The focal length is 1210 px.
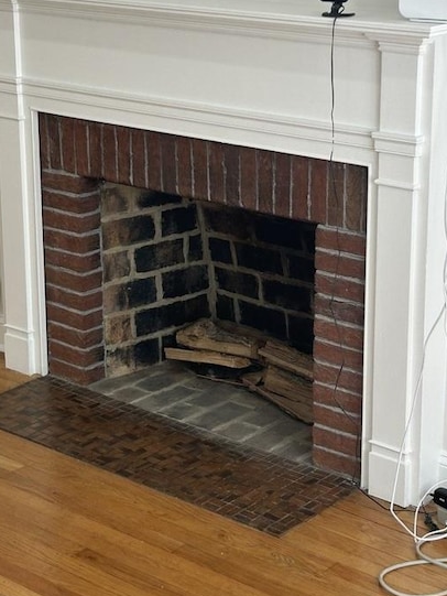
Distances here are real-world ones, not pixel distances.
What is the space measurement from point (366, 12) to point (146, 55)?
27.6 inches

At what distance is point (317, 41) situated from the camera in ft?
9.68

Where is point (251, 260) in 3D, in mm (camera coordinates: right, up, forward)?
(92, 122, 3944)

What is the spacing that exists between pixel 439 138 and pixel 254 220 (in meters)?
1.09

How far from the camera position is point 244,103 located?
316cm

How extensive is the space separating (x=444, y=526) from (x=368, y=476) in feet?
0.84

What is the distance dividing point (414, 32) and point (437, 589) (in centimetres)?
127

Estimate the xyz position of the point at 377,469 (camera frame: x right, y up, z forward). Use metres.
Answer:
(0.40, -0.44, 3.15)

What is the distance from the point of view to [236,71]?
3.15 metres

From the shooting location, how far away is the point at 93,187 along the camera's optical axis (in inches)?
150

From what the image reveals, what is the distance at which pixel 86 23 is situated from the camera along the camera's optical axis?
3.50 meters

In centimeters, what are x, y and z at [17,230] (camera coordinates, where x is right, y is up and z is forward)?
(-66, 22, 392)

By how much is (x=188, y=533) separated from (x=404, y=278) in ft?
2.70

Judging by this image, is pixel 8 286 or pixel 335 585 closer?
pixel 335 585

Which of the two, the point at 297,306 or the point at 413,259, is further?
the point at 297,306

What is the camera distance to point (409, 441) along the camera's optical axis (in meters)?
3.06

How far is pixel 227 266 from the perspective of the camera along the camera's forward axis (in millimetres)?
4050

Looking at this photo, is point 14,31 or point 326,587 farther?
point 14,31

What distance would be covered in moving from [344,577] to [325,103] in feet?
3.76

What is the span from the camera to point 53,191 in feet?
12.6

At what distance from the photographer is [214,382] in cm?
393
